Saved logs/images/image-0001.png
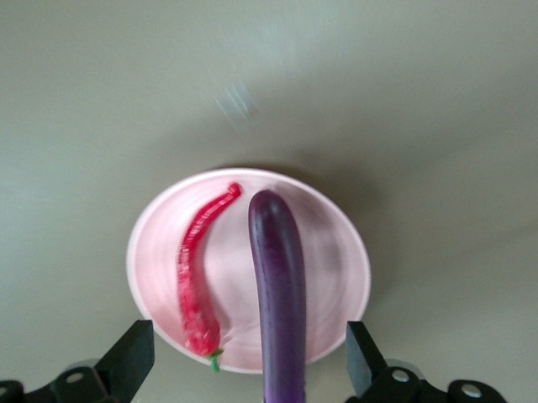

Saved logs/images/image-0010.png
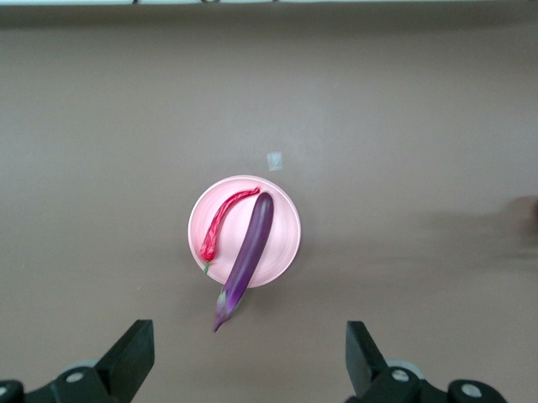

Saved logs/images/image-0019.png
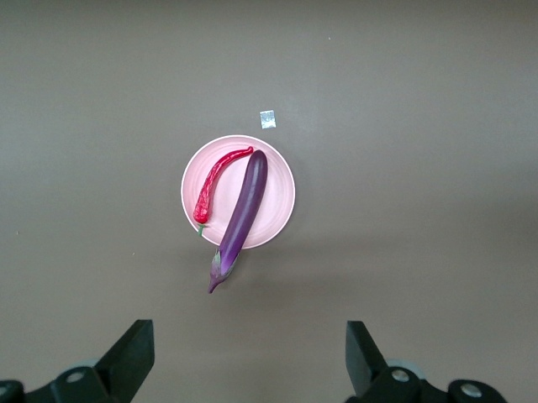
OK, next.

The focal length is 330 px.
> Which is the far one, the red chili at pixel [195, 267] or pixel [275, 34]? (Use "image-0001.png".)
The red chili at pixel [195, 267] is further away.
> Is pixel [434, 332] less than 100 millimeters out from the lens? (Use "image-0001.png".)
No.
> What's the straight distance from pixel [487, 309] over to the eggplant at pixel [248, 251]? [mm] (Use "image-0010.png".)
I'd say 455 millimeters.
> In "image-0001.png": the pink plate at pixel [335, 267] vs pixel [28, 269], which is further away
Pixel [28, 269] is further.
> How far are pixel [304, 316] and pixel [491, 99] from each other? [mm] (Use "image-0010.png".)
~519 millimeters
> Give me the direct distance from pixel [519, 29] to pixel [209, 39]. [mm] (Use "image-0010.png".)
Around 545 millimeters, point to point.
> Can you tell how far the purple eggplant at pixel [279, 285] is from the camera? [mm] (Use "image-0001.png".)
Maybe 244 millimeters.
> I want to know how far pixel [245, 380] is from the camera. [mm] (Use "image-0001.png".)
The depth is 347 millimeters.
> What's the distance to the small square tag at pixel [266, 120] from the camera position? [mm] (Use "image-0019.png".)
575 millimeters, roughly.
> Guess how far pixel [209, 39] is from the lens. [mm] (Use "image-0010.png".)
Its depth is about 584 millimeters.
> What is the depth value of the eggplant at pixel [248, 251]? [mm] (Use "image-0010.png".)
I'd estimate 557 millimeters.
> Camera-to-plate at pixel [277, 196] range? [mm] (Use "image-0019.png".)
Depth: 575 millimeters.
